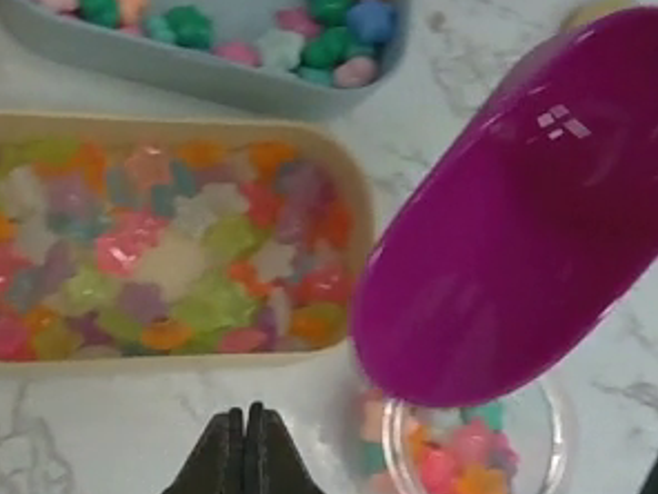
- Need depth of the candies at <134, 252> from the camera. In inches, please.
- Depth: 14.5 inches.
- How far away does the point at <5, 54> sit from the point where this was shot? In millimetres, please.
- Depth: 382 millimetres.
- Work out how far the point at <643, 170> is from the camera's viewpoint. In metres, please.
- Its depth is about 0.232 metres.
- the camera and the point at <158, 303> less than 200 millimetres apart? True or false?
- false
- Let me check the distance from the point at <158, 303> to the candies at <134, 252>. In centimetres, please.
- Roughly 2.4 centimetres in a straight line.
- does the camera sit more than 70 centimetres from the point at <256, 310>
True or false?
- false
